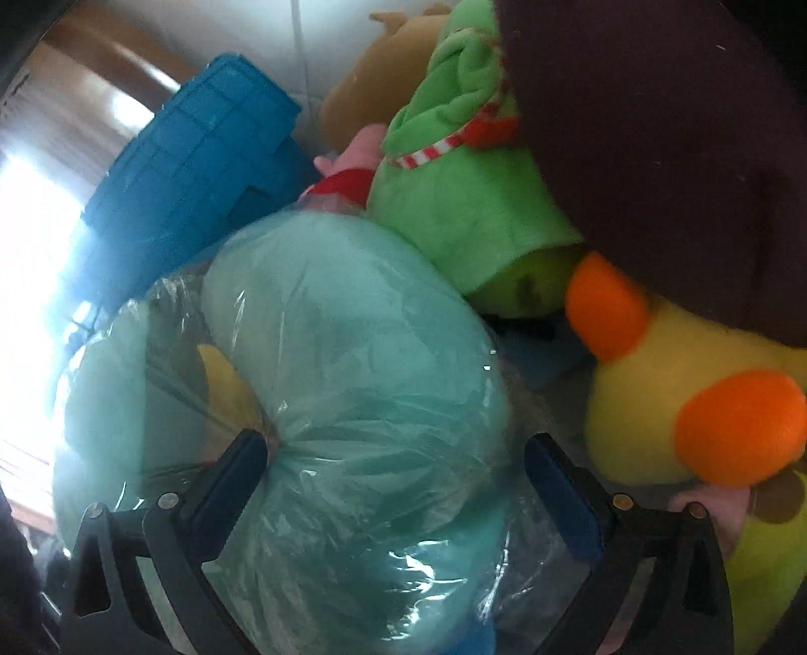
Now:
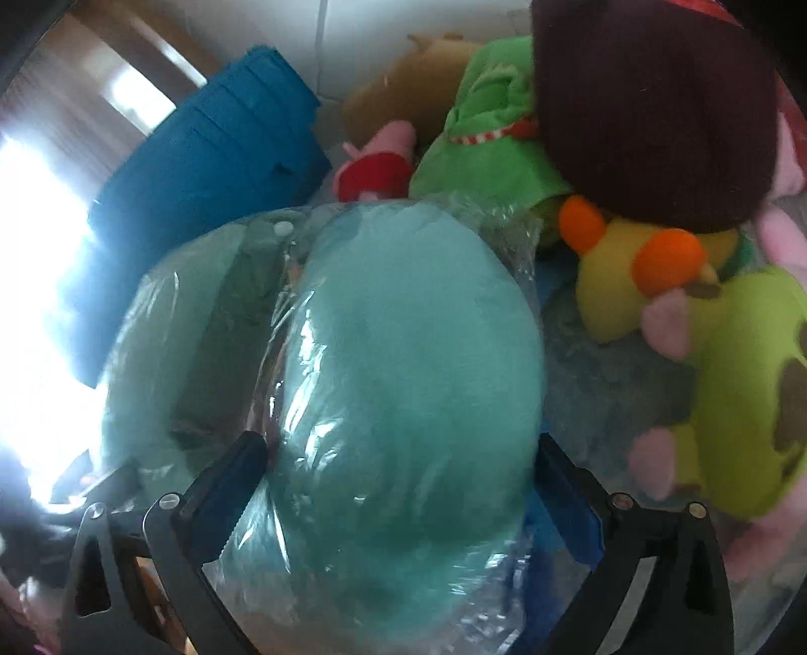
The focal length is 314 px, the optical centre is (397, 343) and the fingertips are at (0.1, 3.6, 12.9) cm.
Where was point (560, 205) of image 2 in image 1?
[569, 273]
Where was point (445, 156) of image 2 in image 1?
[386, 190]
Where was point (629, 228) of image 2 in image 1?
[687, 335]
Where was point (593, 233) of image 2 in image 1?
[626, 331]
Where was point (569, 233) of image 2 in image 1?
[584, 320]
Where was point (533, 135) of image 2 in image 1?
[504, 138]
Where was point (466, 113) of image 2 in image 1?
[410, 114]
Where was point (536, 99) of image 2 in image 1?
[502, 72]
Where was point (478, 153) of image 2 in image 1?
[419, 184]
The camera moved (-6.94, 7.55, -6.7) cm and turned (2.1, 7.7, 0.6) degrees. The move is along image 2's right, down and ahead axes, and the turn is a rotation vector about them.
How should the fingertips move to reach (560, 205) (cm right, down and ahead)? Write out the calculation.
Match in image 1: (569, 273)
Lens distortion: too large to triangulate
Depth ≈ 18.8 cm
Right of the camera ≈ 11.7 cm
Down from the camera ≈ -9.9 cm
Offset = (right, down, depth) - fingertips = (11.7, -9.9, 18.8) - (0.1, 3.6, 12.9) = (11.6, -13.5, 5.9) cm
Between the fingers? no
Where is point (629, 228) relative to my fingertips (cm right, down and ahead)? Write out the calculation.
Match in image 1: (687, 335)
Lens distortion: too large to triangulate
Depth ≈ 15.0 cm
Right of the camera ≈ 14.8 cm
Down from the camera ≈ -7.4 cm
Offset = (right, down, depth) - fingertips = (14.8, -7.4, 15.0) - (0.1, 3.6, 12.9) = (14.7, -11.0, 2.1) cm
Between the fingers? no
